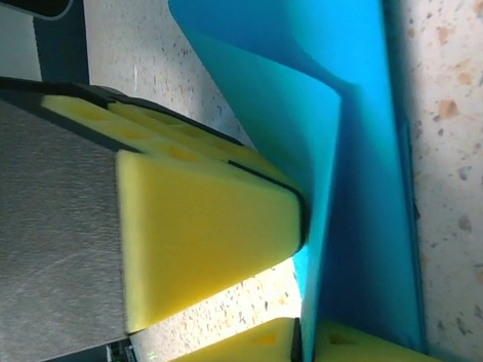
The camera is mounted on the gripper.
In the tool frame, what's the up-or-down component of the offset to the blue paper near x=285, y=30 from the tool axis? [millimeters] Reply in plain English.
Offset is 63 millimeters up.
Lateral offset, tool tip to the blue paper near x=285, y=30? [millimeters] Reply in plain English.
5 millimeters to the left.
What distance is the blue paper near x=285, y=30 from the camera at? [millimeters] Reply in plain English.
Looks like 104 millimeters.
